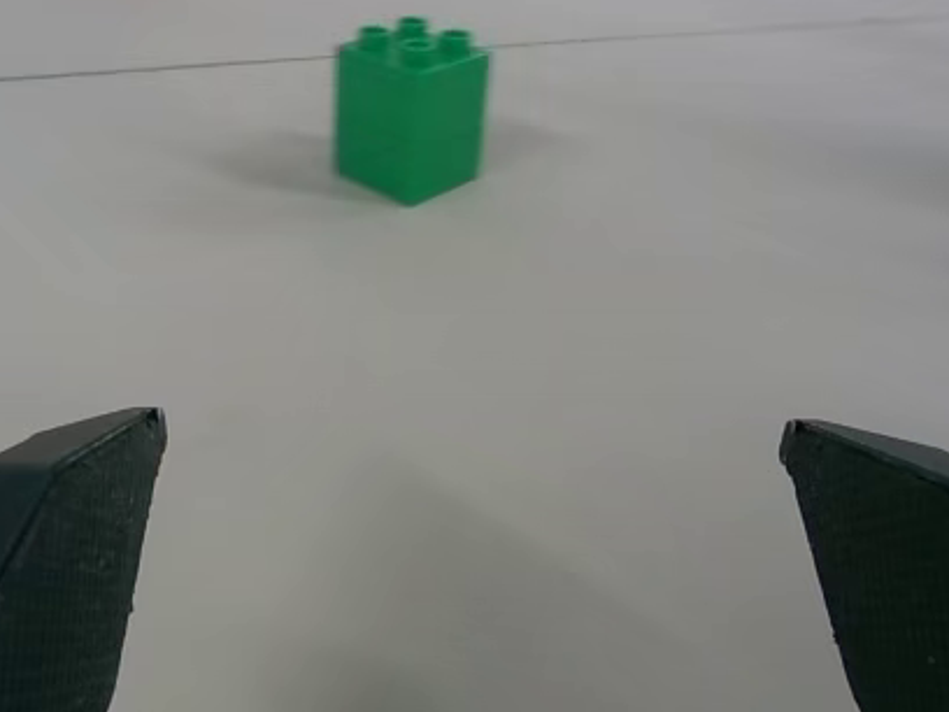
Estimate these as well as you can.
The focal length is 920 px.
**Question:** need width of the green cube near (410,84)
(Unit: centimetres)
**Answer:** about 4.1 cm

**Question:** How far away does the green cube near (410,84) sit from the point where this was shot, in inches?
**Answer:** about 9.4 in

